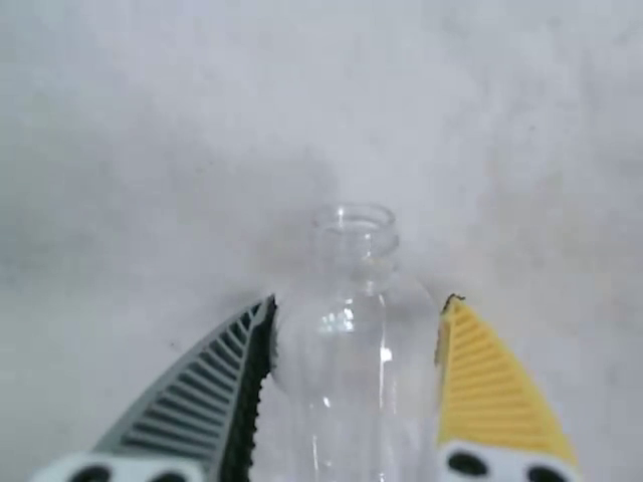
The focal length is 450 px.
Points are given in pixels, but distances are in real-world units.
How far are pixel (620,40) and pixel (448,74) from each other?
Approximately 4.0 cm.
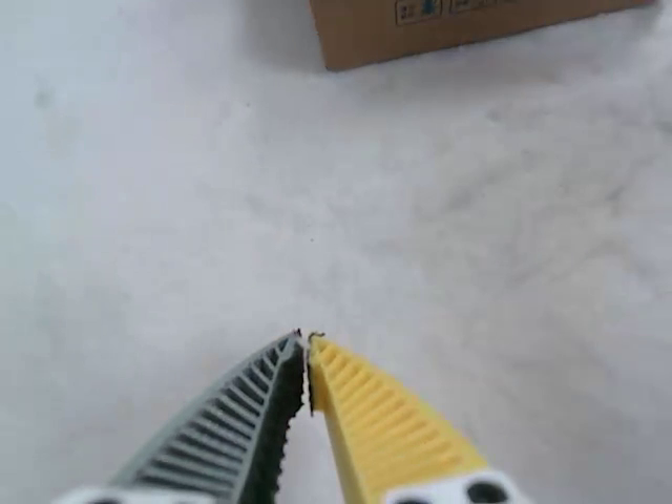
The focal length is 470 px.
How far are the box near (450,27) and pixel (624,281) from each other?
Approximately 12.9 cm.
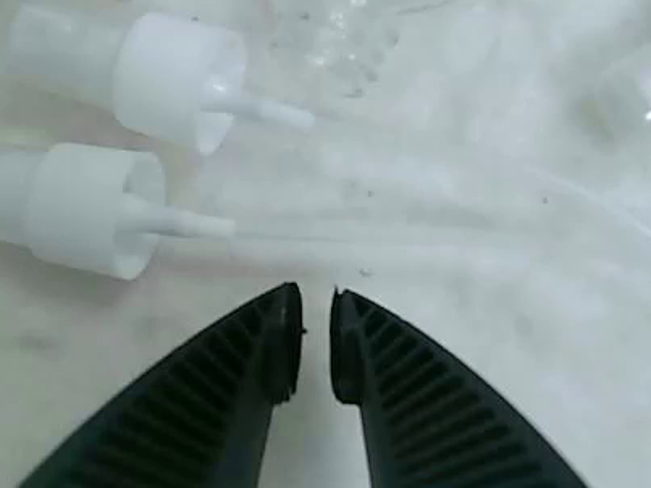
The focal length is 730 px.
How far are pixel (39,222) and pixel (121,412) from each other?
Approximately 4.1 cm.
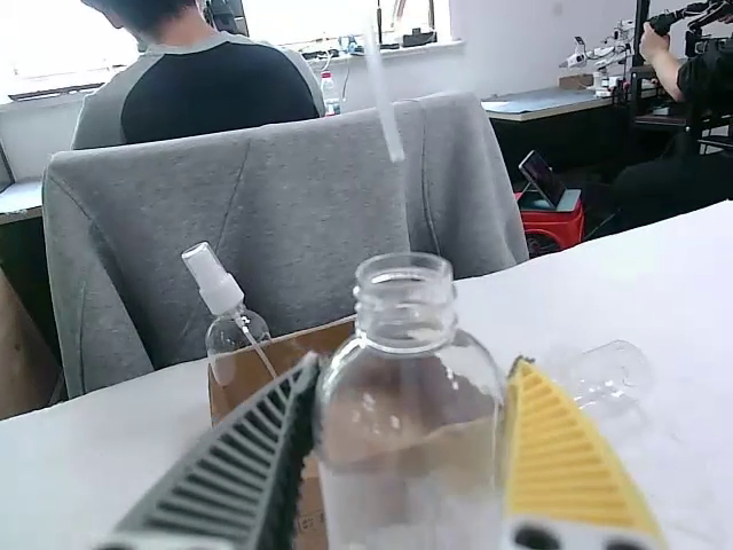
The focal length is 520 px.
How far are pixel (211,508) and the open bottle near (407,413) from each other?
Approximately 4.1 cm.
